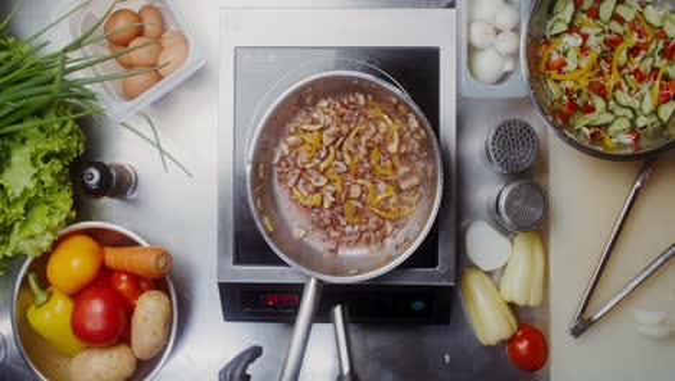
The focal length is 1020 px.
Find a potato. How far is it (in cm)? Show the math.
Position in the image: (150, 323)
Edge pixels: (143, 358), (157, 290)
Apparent size = sqrt((157 - 143)**2 + (358 - 290)**2) = 69 px
Real size ~ 8.6 cm
Depth = focal length * real size / apparent size = 1020 * 8.6 / 69 = 127.1 cm
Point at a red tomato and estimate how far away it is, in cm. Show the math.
Position in the image: (98, 316)
Edge pixels: (94, 345), (101, 286)
Apparent size = sqrt((101 - 94)**2 + (345 - 286)**2) = 59 px
Real size ~ 7.3 cm
Depth = focal length * real size / apparent size = 1020 * 7.3 / 59 = 126.2 cm
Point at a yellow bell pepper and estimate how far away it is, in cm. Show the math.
Position in the image: (54, 318)
Edge pixels: (29, 274), (72, 355)
Apparent size = sqrt((72 - 29)**2 + (355 - 274)**2) = 92 px
Real size ~ 11.5 cm
Depth = focal length * real size / apparent size = 1020 * 11.5 / 92 = 127.5 cm
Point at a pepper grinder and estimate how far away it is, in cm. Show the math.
Position in the image: (107, 179)
Edge pixels: (78, 178), (136, 182)
Apparent size = sqrt((136 - 78)**2 + (182 - 178)**2) = 58 px
Real size ~ 7.4 cm
Depth = focal length * real size / apparent size = 1020 * 7.4 / 58 = 130.1 cm
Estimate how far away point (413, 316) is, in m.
1.338
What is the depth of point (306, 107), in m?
1.306
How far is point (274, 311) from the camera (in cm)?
133.8
